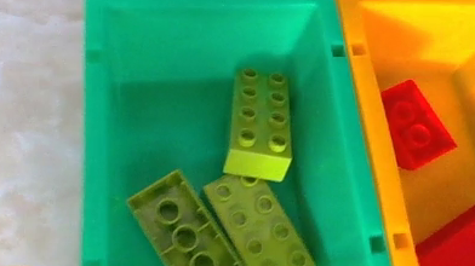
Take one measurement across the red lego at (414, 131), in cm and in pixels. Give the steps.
Physical size: about 4.7 cm
Edges: (390, 88), (430, 160)
Apparent size = sqrt((430 - 390)^2 + (160 - 88)^2) = 82 px
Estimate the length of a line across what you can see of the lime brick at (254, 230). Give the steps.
Physical size: about 3.0 cm
Edges: (234, 242), (284, 214)
Apparent size = sqrt((284 - 234)^2 + (242 - 214)^2) = 57 px
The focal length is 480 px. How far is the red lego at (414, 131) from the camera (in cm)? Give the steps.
Depth = focal length * physical size / apparent size = 480 * 4.7 / 82 = 27.5 cm
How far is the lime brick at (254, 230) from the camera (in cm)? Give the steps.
Depth = focal length * physical size / apparent size = 480 * 3.0 / 57 = 25.3 cm
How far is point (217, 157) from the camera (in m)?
0.276
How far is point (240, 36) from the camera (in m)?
0.248
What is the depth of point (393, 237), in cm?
19.3
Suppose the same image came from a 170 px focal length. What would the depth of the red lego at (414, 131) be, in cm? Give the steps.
Depth = focal length * physical size / apparent size = 170 * 4.7 / 82 = 9.7 cm
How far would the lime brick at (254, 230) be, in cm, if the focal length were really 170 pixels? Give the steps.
Depth = focal length * physical size / apparent size = 170 * 3.0 / 57 = 8.9 cm
